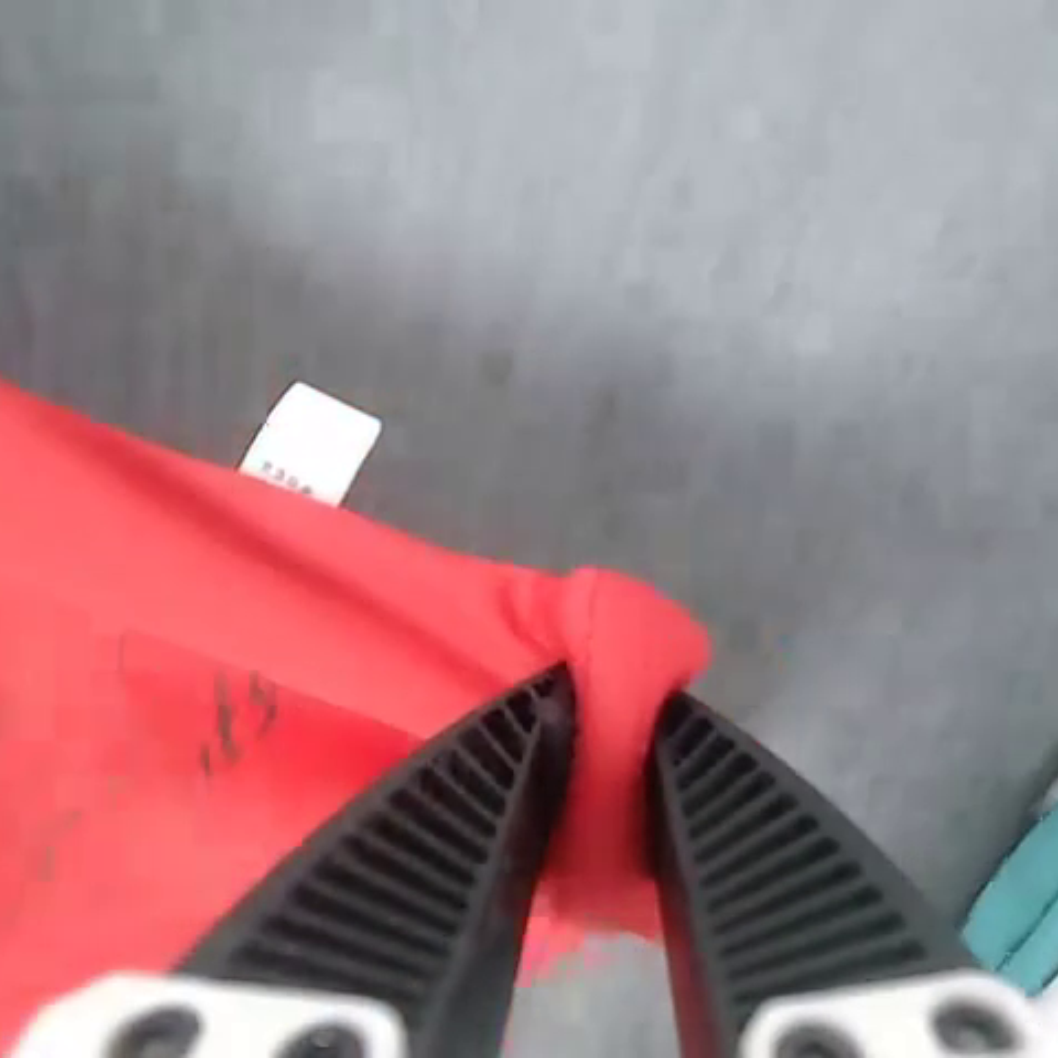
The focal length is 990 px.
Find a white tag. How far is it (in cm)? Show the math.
Position in the image: (314, 448)
Opposite edges: (264, 422), (357, 469)
Size in the image = √((357 - 264)² + (469 - 422)²) = 104 px
Actual size ≈ 2.7 cm
Depth = focal length · actual size / size in the image = 990 · 2.7 / 104 = 25.7 cm
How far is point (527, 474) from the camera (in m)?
0.280
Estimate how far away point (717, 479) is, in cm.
28.9
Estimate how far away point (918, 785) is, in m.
0.293
